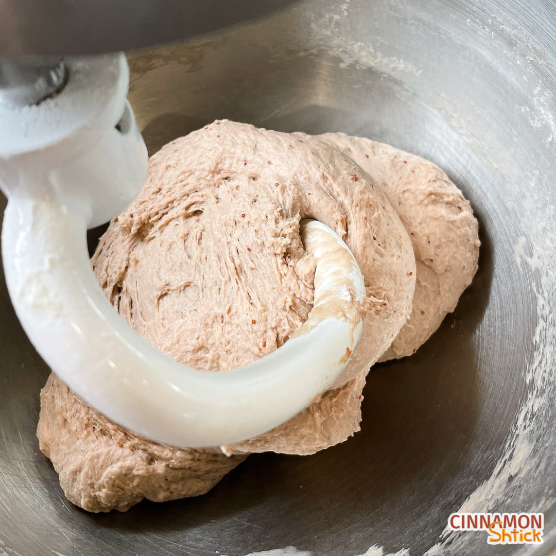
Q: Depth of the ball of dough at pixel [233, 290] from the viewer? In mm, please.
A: 291 millimetres.
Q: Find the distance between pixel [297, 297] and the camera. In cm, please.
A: 28.1 centimetres.
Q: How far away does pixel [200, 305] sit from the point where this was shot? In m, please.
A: 0.295 metres.
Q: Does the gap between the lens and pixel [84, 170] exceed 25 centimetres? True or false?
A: False.
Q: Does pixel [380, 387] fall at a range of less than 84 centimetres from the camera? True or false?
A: True.
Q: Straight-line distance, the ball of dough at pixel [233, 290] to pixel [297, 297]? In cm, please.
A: 2.7 centimetres.
